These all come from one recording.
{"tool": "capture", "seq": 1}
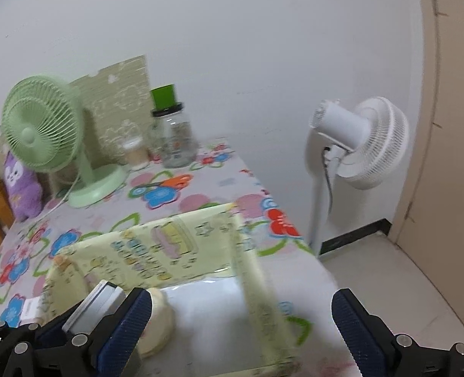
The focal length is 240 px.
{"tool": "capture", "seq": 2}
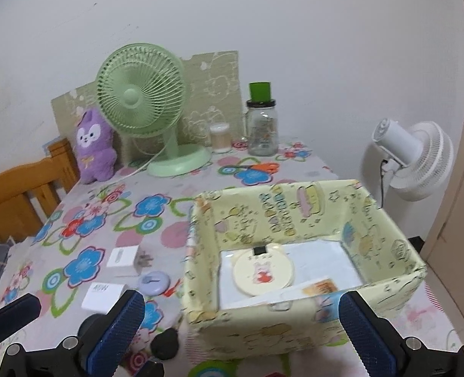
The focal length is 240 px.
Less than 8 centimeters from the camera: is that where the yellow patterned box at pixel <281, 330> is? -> No
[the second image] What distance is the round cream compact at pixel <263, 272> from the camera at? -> ~25.4 centimeters
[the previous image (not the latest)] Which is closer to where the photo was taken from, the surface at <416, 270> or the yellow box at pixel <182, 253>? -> The yellow box at pixel <182, 253>
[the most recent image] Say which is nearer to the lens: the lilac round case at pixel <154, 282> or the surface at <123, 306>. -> The surface at <123, 306>
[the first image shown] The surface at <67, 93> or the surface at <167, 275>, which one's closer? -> The surface at <167, 275>
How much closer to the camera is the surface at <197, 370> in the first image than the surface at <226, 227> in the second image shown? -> 12.0 centimeters
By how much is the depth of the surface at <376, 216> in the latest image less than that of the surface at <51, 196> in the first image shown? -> 35.0 centimeters
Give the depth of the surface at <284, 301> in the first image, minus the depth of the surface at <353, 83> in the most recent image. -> -42.0 centimeters
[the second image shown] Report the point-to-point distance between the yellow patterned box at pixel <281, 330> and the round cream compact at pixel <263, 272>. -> ~11.5 centimeters
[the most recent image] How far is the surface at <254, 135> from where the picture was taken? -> ~57.4 centimeters
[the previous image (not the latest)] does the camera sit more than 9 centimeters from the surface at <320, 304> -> Yes
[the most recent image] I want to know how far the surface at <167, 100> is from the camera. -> ~43.6 centimeters
